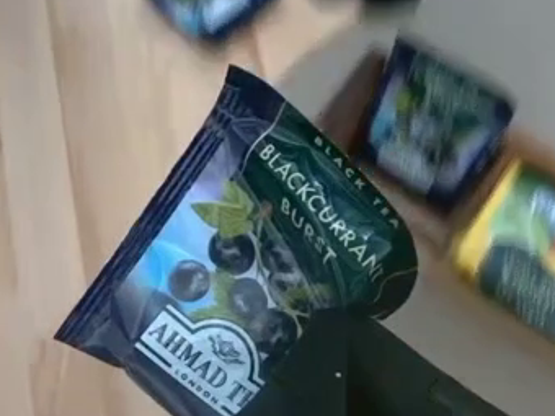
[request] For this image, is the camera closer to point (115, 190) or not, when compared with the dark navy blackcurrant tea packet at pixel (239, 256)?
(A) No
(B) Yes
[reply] (A)
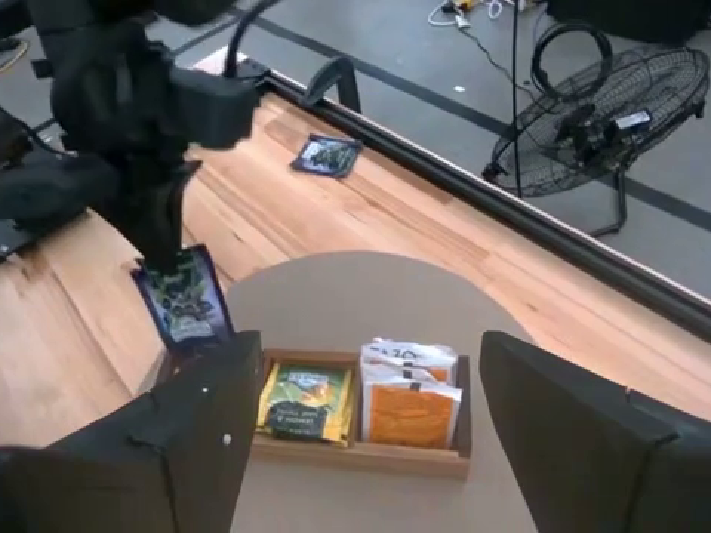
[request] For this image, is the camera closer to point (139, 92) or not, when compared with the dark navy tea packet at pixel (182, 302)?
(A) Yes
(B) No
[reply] (A)
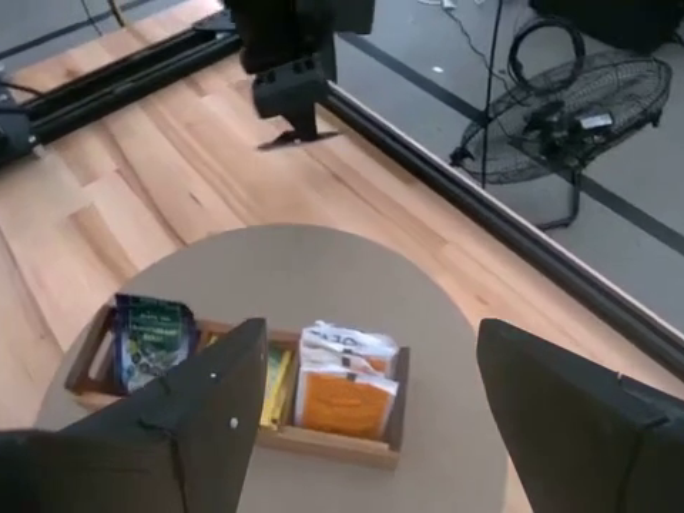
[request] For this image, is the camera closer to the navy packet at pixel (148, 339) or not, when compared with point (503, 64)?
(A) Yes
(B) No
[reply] (A)
